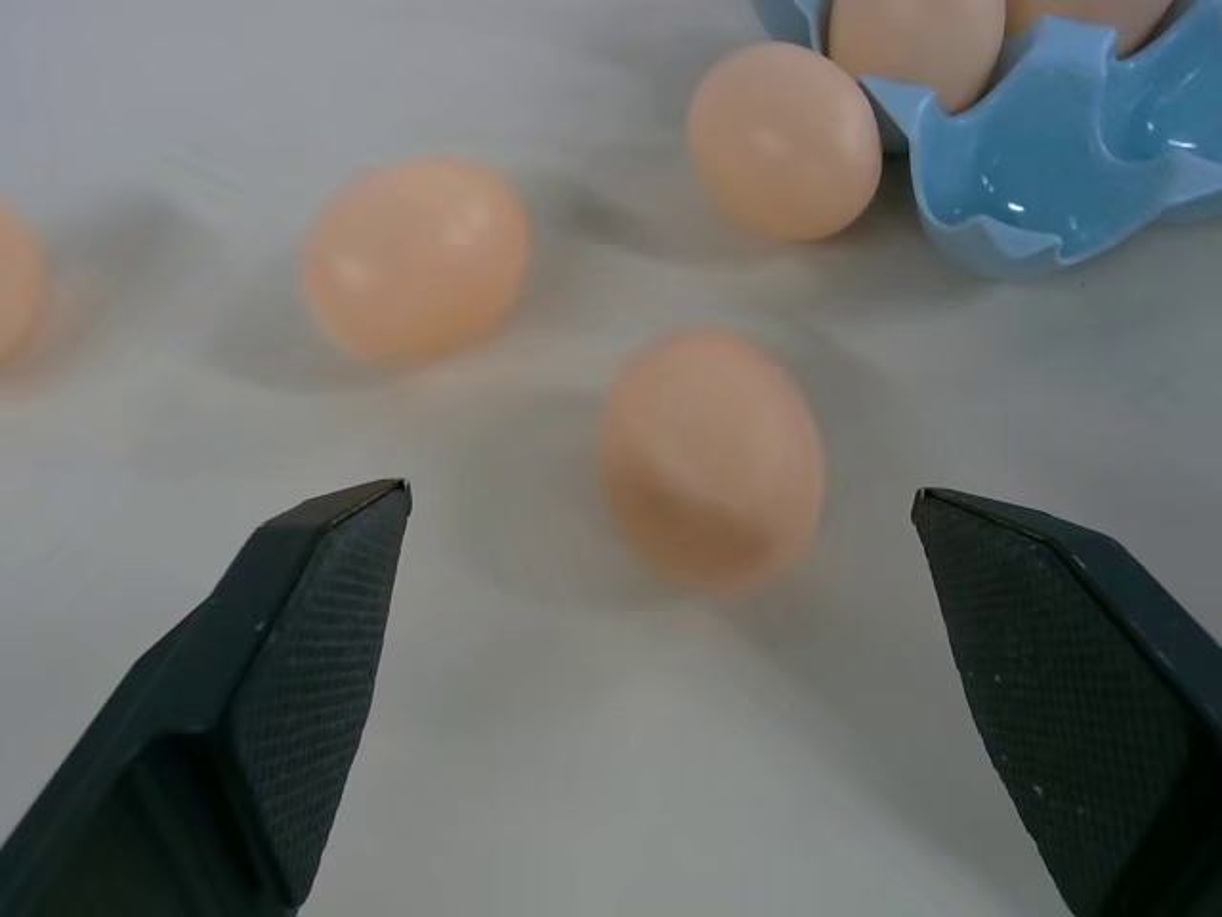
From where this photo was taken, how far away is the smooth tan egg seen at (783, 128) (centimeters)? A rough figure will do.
About 16 centimeters.
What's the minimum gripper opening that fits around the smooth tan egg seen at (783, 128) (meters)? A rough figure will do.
About 0.04 meters.
